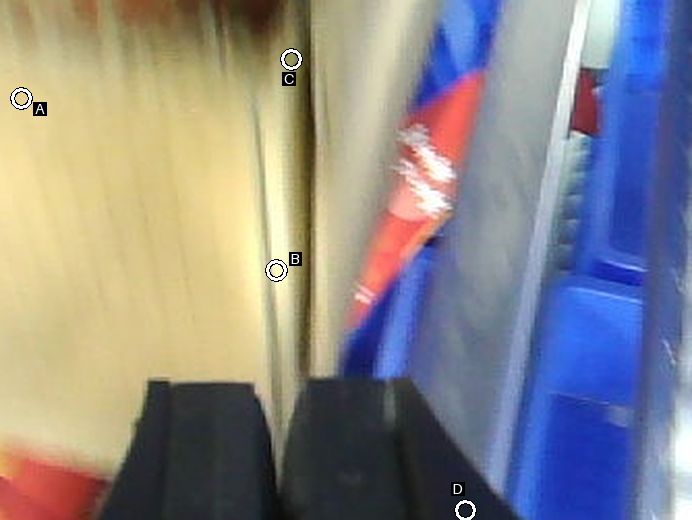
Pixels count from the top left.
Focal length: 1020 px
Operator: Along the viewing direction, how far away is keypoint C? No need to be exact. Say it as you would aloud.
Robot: one hundred eighty-seven millimetres
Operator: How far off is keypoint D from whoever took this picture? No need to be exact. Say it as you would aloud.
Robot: ninety millimetres
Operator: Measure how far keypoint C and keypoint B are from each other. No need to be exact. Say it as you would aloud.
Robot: fifty-three millimetres
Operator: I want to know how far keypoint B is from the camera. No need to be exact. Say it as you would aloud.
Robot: two hundred twenty-two millimetres
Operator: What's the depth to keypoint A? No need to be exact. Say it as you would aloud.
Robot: one hundred ninety-nine millimetres
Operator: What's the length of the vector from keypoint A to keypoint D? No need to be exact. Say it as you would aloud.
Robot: one hundred forty-two millimetres
